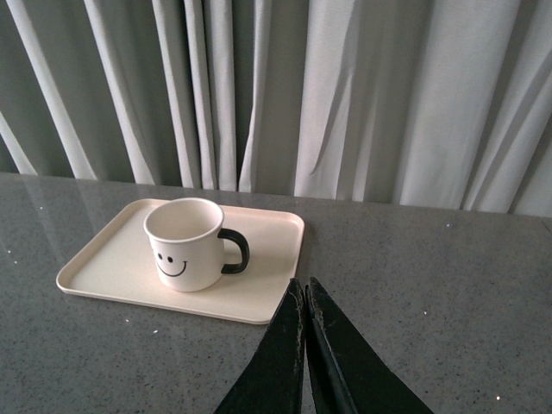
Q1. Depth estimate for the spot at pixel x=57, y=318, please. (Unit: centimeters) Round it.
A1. 40 centimeters

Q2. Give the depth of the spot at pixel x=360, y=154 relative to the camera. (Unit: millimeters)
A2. 573 millimeters

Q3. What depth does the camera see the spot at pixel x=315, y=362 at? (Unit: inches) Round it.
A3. 3 inches

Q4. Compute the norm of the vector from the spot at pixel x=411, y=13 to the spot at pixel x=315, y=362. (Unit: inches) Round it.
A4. 20 inches

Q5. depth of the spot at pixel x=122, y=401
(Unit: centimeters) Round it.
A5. 31 centimeters

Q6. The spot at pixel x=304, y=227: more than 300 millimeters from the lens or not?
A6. Yes

